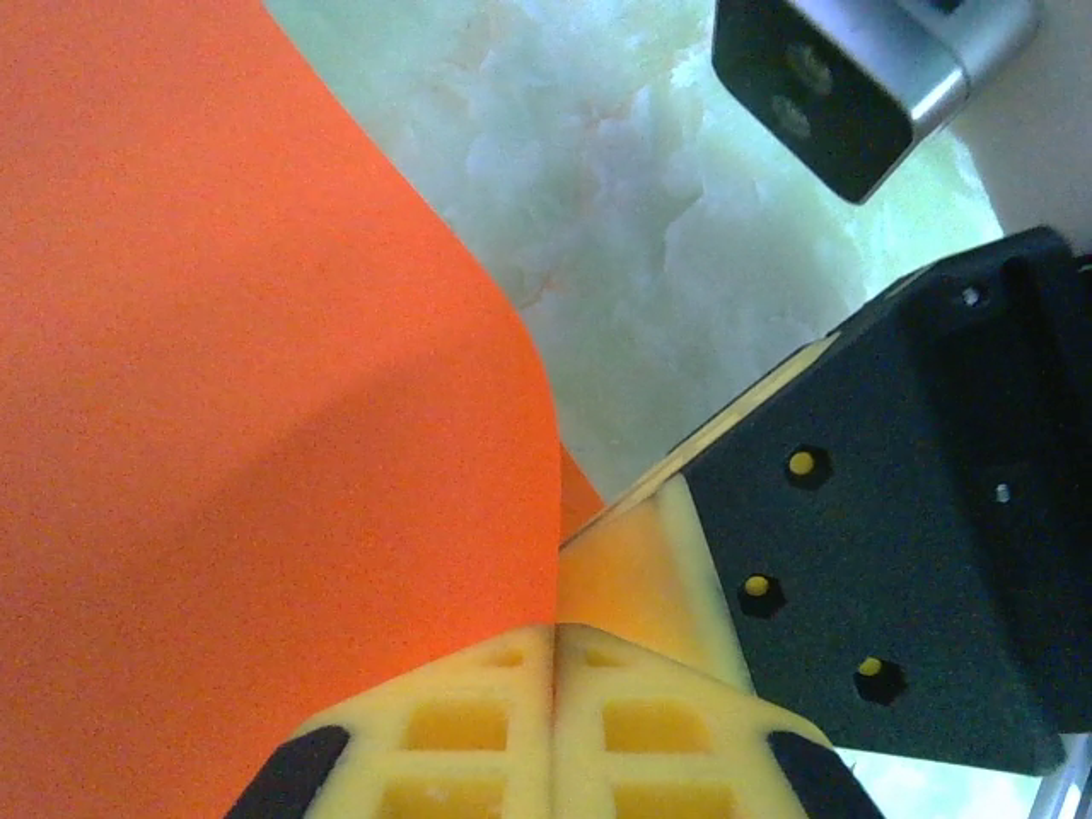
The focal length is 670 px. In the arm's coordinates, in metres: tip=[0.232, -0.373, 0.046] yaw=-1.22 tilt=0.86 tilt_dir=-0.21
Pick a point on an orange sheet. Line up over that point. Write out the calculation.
Orange sheet: pixel (278, 444)
Spot straight below the gripper: (467, 600)
Offset right in the image ≈ -0.034 m
Offset up in the image ≈ 0.026 m
Image right, in the arm's axes = (cos(yaw), sin(yaw)) = (cos(-1.22), sin(-1.22)) = (0.344, -0.939)
Image up, in the arm's axes = (-sin(yaw), cos(yaw)) = (0.939, 0.344)
Move = offset right × image right + offset up × image up = -0.034 × (0.344, -0.939) + 0.026 × (0.939, 0.344) = (0.013, 0.041) m
Goal = tip + move = (0.232, -0.373) + (0.013, 0.041) = (0.245, -0.332) m
Length of the move = √(0.013² + 0.041²) = 0.043 m
Lined up before moving (within 0.02 m)? 0.043 ≥ 0.02, so no
